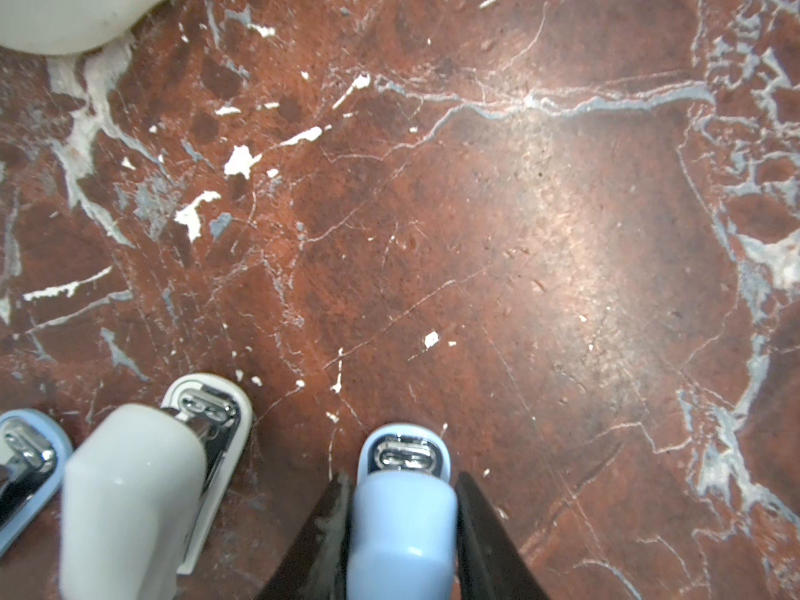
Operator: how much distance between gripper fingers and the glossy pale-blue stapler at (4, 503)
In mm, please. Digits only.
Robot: 128
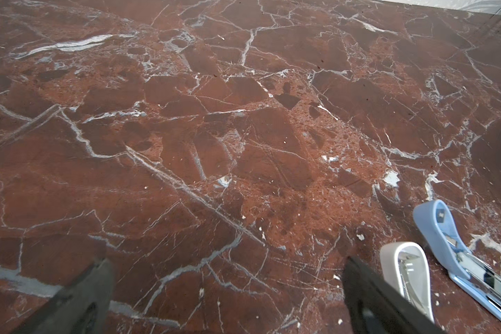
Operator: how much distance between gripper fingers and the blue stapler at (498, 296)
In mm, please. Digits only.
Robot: 232
